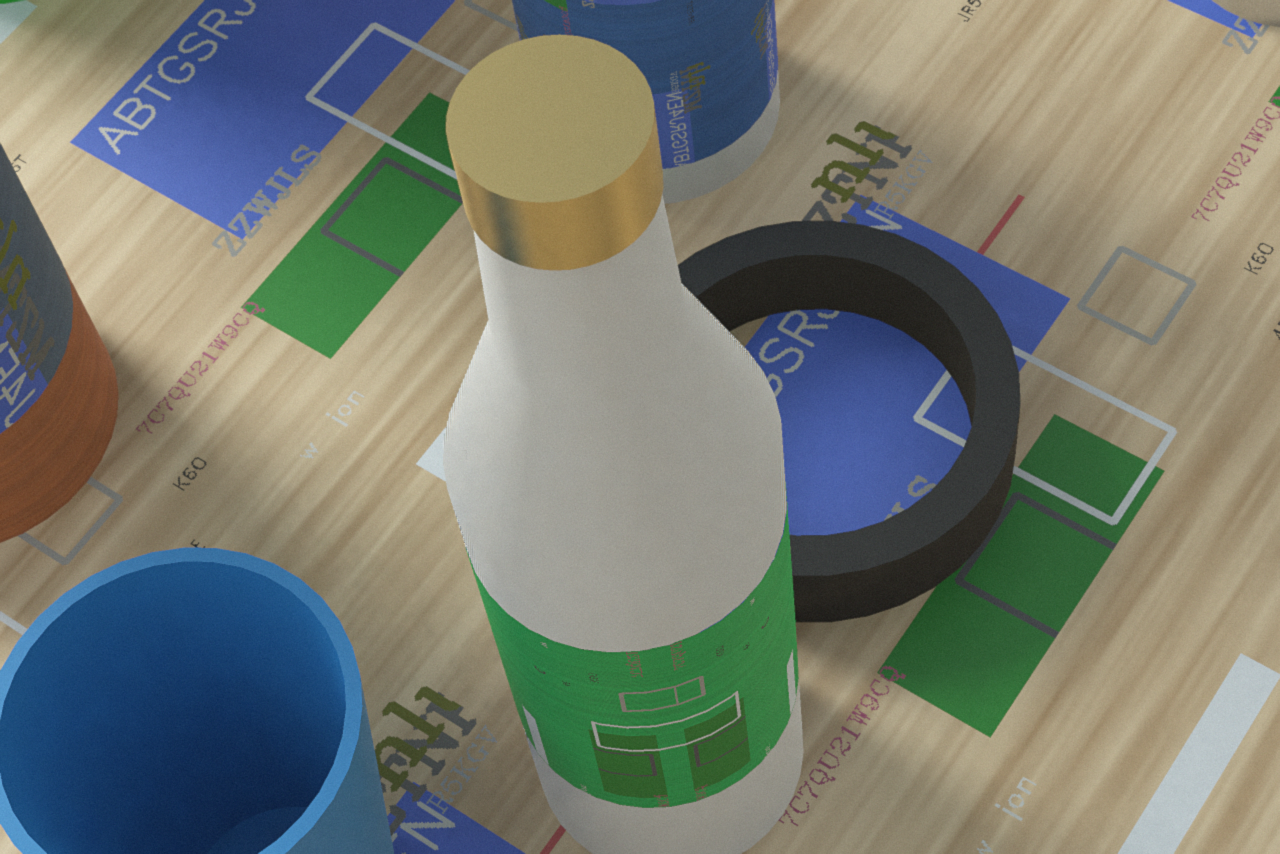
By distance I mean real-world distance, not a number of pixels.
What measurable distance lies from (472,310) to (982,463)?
0.458ft

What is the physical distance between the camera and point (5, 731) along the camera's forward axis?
44.8cm

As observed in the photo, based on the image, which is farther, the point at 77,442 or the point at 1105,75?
the point at 1105,75

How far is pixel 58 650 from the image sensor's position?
46.1cm

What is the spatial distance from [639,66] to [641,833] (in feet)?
0.60

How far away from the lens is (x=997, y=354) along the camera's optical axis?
0.56 meters

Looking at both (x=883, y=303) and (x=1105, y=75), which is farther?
(x=1105, y=75)

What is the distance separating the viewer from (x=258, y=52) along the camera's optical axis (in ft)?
2.15

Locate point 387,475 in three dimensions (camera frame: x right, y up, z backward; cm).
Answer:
(-6.1, -1.2, -58.6)

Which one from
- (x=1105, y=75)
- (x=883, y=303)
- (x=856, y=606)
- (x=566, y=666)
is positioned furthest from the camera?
(x=1105, y=75)

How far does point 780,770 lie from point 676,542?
0.12 meters

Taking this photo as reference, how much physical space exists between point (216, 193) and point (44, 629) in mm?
204

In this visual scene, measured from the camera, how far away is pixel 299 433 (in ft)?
1.95

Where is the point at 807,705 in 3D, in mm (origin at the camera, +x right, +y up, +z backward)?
(38, -63, -546)

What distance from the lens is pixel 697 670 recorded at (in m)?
0.44

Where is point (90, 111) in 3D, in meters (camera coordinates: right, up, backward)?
(-0.148, 0.085, -0.651)

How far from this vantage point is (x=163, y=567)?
461 millimetres

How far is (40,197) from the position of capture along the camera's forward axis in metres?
0.64

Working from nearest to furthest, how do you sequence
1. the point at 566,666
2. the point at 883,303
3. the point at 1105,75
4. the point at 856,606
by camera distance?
the point at 566,666
the point at 856,606
the point at 883,303
the point at 1105,75

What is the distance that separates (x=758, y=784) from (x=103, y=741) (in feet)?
0.44

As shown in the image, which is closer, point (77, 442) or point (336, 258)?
point (77, 442)

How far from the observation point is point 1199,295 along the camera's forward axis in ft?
1.94

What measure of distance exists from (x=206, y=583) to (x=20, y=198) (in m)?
0.12
